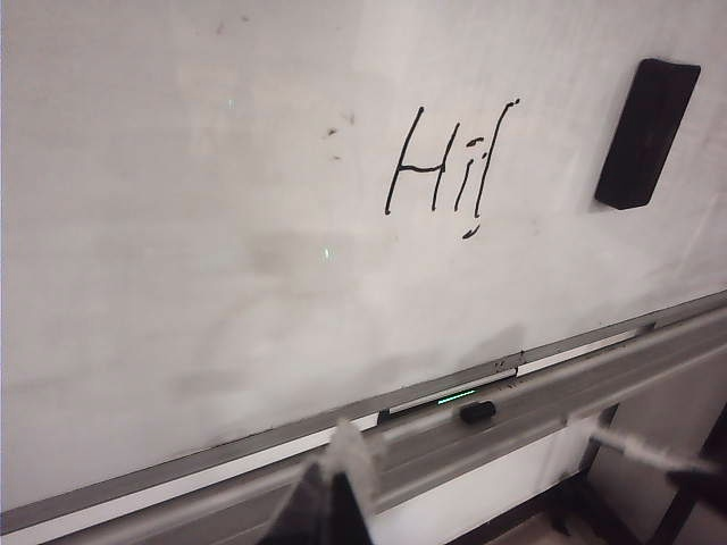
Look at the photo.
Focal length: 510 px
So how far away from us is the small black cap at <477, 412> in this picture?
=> 50.2 centimetres
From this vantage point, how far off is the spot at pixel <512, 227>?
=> 44.0 centimetres
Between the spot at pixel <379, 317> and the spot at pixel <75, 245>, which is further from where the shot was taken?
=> the spot at pixel <379, 317>
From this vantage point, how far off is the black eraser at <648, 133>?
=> 44.4 centimetres
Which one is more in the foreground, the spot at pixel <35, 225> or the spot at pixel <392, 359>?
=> the spot at pixel <35, 225>
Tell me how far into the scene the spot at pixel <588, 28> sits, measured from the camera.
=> 37.5 centimetres
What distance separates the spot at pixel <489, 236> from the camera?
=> 42.8 centimetres
